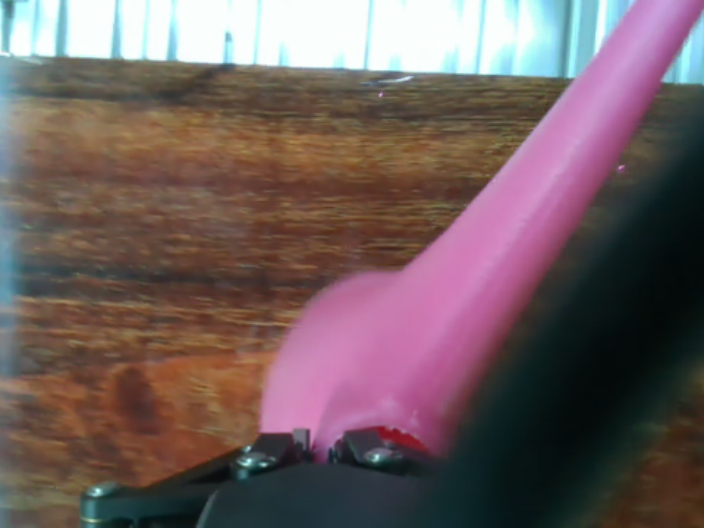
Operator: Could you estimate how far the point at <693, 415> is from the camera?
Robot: Around 48.7 cm
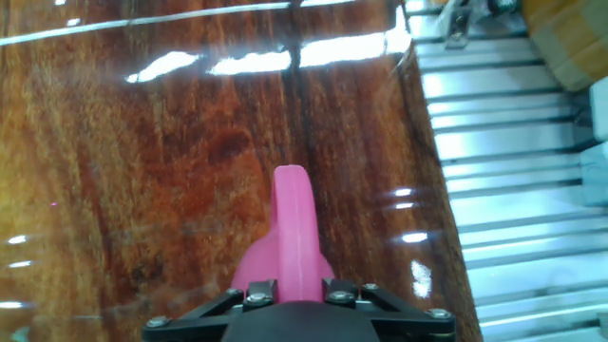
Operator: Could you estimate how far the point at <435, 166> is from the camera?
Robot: Around 50.7 cm
